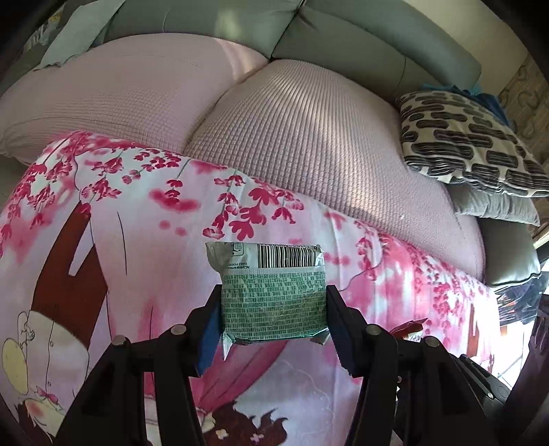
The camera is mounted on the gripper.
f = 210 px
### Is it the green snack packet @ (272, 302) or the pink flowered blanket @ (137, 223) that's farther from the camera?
the pink flowered blanket

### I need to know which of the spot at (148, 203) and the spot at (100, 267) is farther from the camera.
the spot at (148, 203)

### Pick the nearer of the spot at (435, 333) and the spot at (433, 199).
the spot at (435, 333)

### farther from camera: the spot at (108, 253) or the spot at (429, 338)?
the spot at (108, 253)

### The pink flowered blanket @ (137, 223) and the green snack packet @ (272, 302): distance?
0.137 m

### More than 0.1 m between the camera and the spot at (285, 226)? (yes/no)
yes

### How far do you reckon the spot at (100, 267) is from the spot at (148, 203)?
0.073 m

